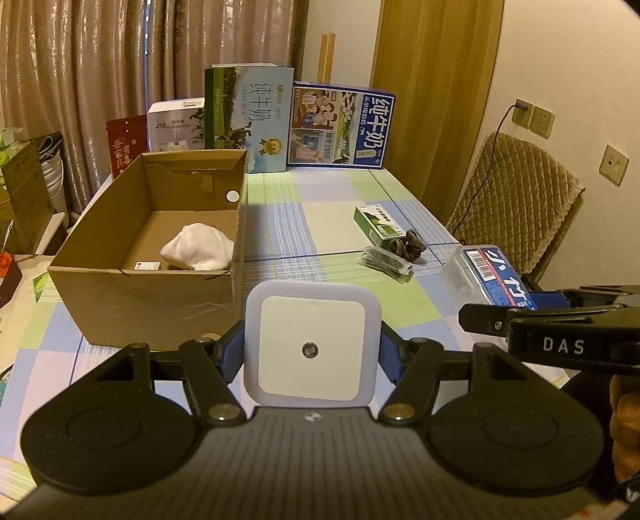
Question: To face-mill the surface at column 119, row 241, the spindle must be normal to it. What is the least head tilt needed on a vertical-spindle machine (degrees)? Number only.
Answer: 88

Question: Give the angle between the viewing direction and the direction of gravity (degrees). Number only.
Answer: 50

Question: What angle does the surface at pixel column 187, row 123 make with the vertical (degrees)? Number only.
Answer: 1

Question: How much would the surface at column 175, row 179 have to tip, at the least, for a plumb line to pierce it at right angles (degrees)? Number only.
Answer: 90

